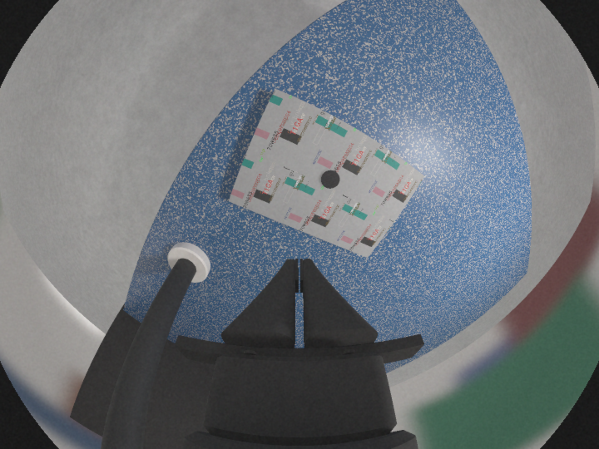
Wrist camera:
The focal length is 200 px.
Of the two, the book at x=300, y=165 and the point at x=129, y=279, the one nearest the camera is the book at x=300, y=165.
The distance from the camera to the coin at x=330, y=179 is 27.0 centimetres.
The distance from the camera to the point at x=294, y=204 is 29.0 centimetres.
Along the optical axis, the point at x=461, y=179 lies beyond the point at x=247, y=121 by 4.0 centimetres.
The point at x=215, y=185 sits 29.4 centimetres from the camera.
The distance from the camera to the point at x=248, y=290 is 40.6 centimetres.
